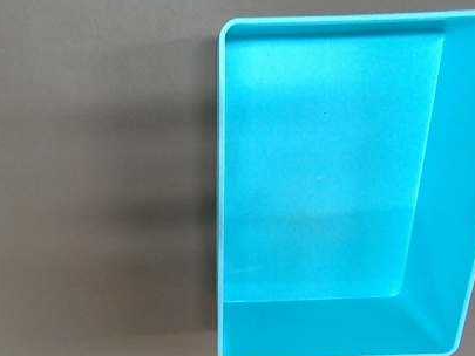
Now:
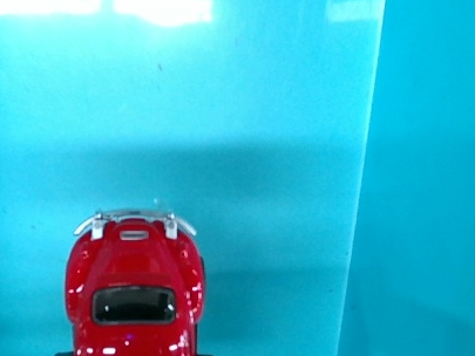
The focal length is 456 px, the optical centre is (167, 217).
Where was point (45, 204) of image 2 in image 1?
[264, 180]
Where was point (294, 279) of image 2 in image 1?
[389, 213]
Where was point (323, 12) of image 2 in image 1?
[408, 79]
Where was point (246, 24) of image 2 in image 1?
[370, 87]
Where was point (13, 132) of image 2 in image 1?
[252, 146]
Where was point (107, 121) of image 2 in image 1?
[298, 138]
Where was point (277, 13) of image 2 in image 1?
[385, 81]
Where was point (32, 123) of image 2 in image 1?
[261, 141]
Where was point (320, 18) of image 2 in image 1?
[407, 82]
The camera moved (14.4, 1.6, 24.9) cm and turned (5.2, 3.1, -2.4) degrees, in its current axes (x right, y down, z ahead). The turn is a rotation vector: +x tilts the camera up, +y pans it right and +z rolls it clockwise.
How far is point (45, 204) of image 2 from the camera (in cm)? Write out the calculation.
Match in image 1: (264, 180)
Lens distortion: small
Without the rotation = (264, 180) rotated by (-5.2, -3.1, 2.4) degrees = (239, 225)
Parallax in x = 239 − 45 = 194 px
Pixels from centre = 239 − 167 = 72 px
Depth = (focal length × move right − pixels from centre × move ahead) / parallax = (456 × 14.4 − 72 × 24.9) / 194 = (6566.4 − 1792.8) / 194 = 4773.6 / 194 = 24.6 cm
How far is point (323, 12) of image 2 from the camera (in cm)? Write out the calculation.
Match in image 1: (408, 79)
Lens distortion: small
Without the rotation = (408, 79) rotated by (-5.2, -3.1, 2.4) degrees = (377, 135)
Parallax in y = 135 − 12 = 123 px
Pixels from centre = 135 − 217 = -82 px
Depth = (focal length × move down − pixels from centre × move ahead) / parallax = (456 × 1.6 − (-82) × 24.9) / 123 = (729.6 − (-2041.8)) / 123 = 2771.4 / 123 = 22.5 cm
